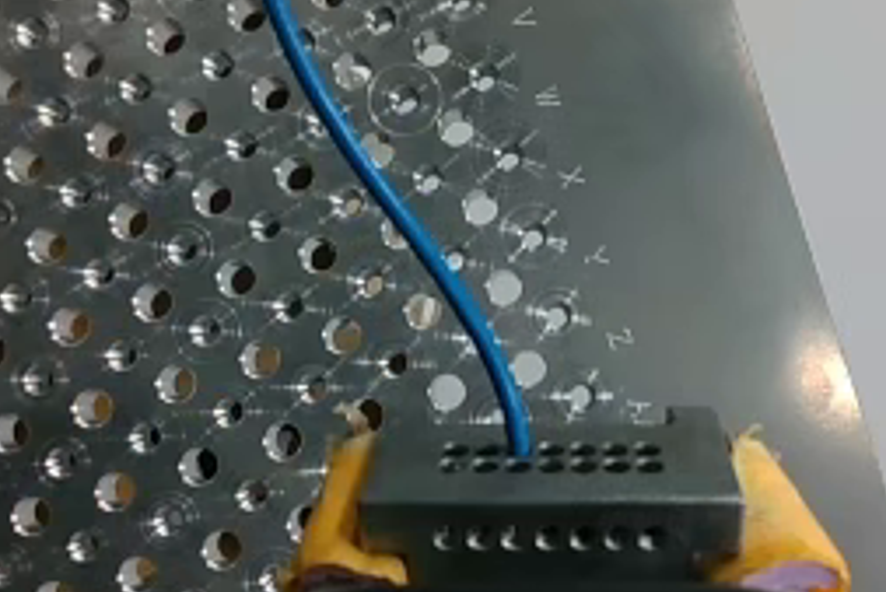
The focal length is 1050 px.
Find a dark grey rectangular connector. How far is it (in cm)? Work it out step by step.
Location: (614, 509)
Edges: (361, 514), (735, 491)
Apparent size = √((735 - 361)² + (514 - 491)²) = 375 px
Actual size ≈ 3.8 cm
Distance = focal length × actual size / apparent size = 1050 × 3.8 / 375 = 10.6 cm
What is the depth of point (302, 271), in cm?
24.9
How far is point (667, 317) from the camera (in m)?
0.249
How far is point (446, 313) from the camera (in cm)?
24.9
